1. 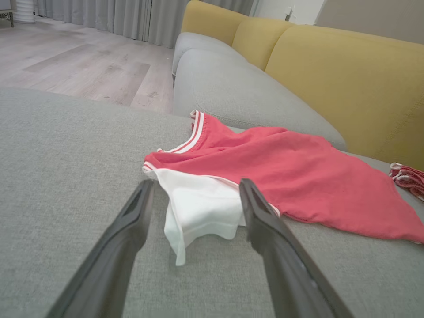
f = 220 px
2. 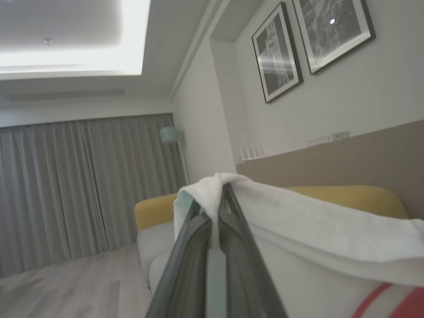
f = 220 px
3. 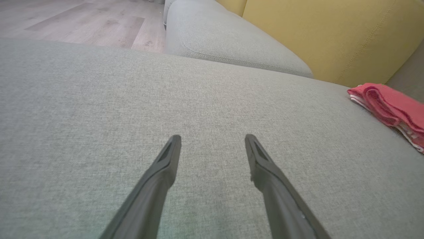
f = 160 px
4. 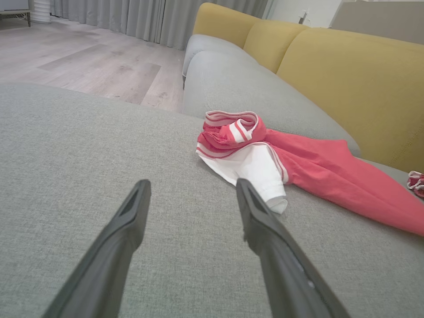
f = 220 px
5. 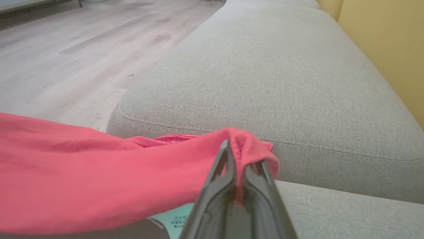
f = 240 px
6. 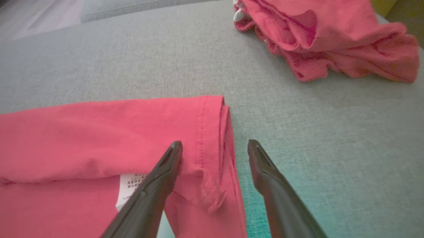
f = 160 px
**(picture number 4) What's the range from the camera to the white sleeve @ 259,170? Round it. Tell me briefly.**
Looks like 0.25 m.

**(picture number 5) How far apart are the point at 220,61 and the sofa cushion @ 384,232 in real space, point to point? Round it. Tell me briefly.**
Best guess: 0.39 m.

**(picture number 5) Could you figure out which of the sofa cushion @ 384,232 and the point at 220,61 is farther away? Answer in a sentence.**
The more distant is the point at 220,61.

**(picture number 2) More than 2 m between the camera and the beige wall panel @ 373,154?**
No.

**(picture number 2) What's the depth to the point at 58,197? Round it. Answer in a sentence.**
It's about 3.12 m away.

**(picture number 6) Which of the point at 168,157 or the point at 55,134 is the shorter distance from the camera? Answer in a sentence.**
It looks like the point at 168,157 is nearer.

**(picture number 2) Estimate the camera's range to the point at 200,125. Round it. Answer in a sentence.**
That's 2.74 m.

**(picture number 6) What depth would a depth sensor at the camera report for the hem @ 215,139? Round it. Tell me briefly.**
Close to 0.11 m.

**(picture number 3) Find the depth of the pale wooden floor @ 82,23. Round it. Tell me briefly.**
Approximately 1.31 m.

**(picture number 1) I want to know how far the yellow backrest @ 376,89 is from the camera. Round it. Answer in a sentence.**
It's 0.75 m away.

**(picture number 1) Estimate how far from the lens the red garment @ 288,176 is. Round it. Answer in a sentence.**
The red garment @ 288,176 sits about 0.31 m away.

